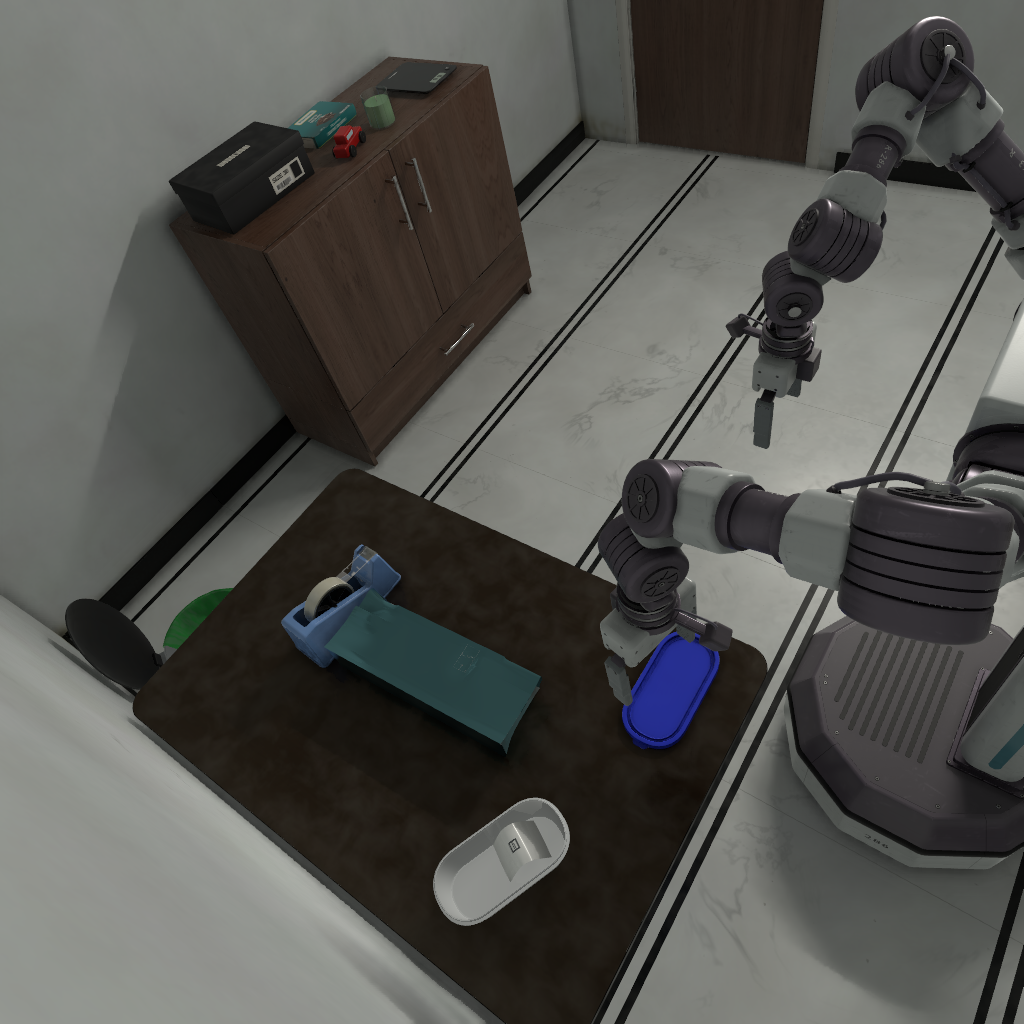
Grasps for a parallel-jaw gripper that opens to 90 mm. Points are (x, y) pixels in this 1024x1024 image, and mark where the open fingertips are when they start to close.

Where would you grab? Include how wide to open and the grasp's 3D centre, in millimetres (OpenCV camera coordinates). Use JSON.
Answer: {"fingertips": [[495, 831], [545, 867]], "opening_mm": 84, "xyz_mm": [11, 456, 1012]}

